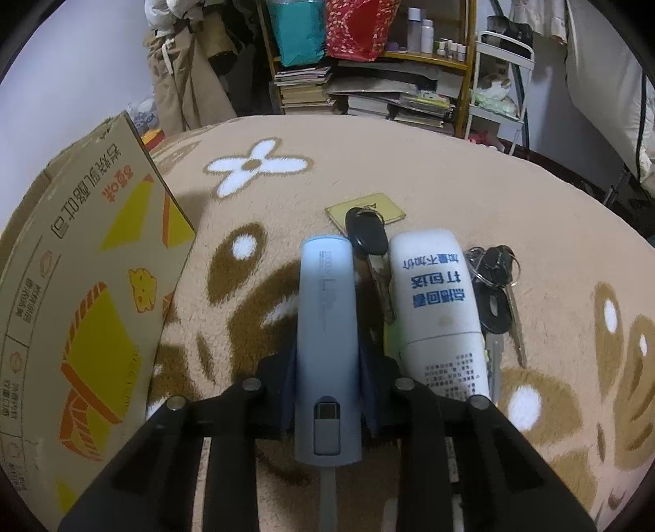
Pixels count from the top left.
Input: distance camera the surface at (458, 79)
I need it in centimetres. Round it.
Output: Relative to the camera, the surface at (458, 79) sits at a depth of 57cm.
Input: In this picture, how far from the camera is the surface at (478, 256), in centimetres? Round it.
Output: Relative to the camera, the surface at (478, 256) sits at a depth of 13cm.
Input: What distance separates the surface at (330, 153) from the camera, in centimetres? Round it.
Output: Seen from the camera, the surface at (330, 153) lies at a depth of 21cm.
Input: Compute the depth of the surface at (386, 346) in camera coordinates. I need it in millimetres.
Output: The depth of the surface at (386, 346) is 120mm.
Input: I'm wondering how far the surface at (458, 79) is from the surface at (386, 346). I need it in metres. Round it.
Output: The distance from the surface at (386, 346) to the surface at (458, 79) is 0.92m.
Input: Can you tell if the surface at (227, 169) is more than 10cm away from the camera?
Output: yes
